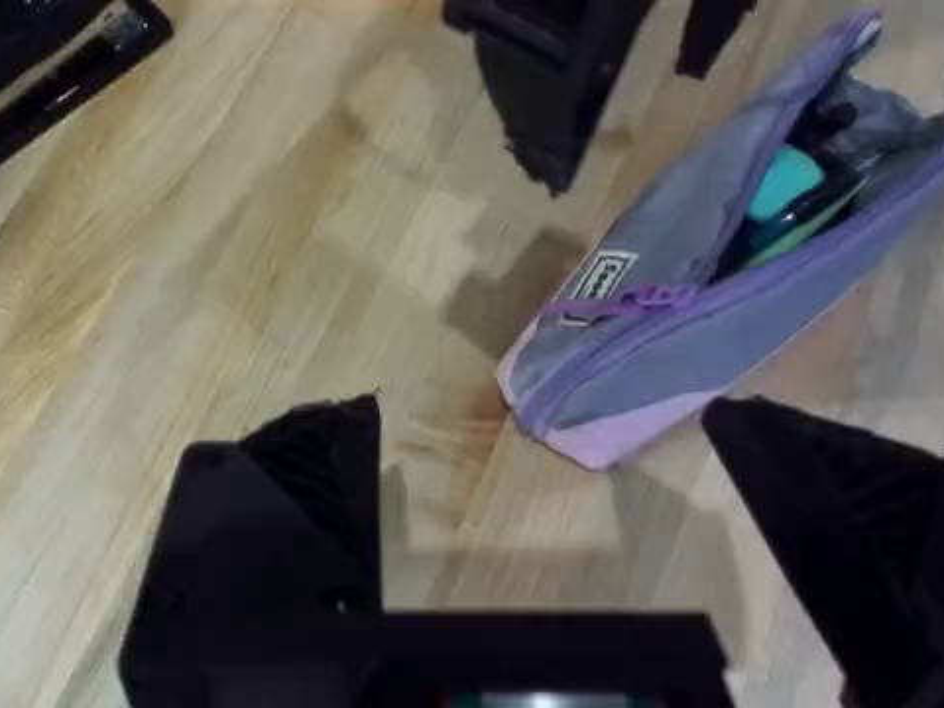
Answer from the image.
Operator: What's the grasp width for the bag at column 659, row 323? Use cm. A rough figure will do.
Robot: 8
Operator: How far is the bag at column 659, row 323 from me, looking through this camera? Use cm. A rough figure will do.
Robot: 27
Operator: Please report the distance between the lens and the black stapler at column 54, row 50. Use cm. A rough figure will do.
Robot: 43
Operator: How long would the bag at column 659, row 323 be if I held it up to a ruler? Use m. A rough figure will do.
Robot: 0.23
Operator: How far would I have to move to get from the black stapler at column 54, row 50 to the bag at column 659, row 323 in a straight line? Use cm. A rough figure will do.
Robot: 38
